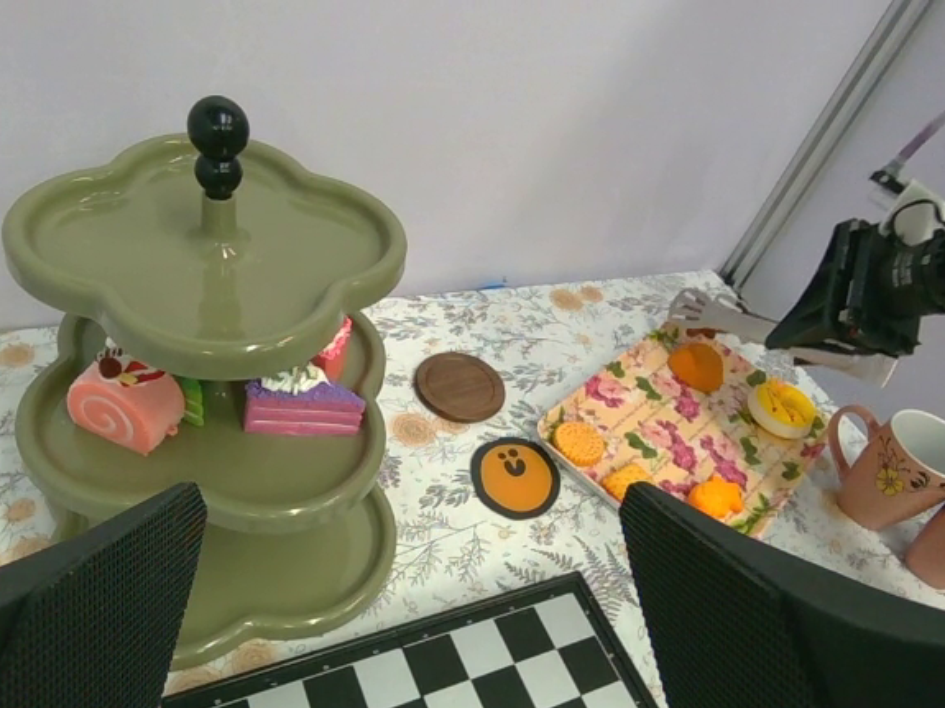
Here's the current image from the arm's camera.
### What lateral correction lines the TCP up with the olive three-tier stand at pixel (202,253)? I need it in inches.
Left 4.5 inches

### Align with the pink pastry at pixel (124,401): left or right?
Left

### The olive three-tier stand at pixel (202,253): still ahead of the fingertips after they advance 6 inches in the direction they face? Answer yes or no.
Yes

